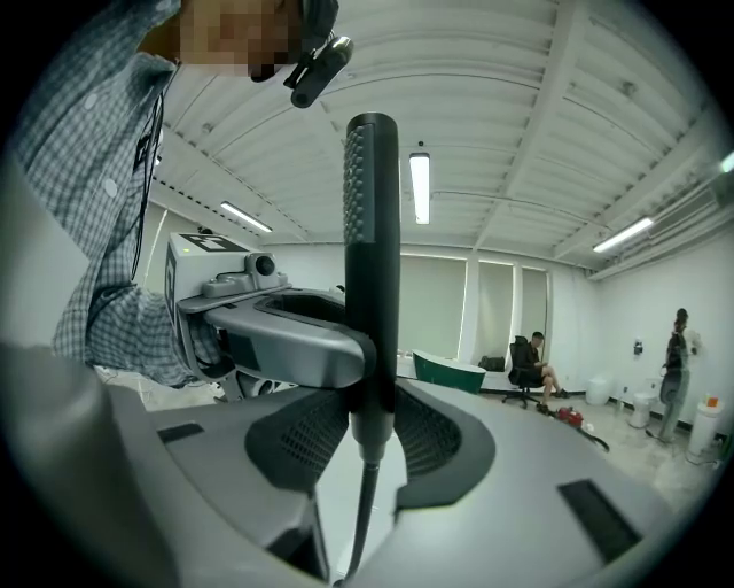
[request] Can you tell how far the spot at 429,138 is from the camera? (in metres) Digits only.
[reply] 1.34
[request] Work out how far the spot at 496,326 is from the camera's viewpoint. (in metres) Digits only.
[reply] 2.92
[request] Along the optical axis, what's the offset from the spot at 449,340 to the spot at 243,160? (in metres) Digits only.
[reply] -1.39
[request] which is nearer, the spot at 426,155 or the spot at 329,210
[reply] spot at 426,155
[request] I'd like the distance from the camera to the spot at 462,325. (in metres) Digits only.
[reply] 3.12
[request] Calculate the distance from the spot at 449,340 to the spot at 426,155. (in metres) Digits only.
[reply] 3.07
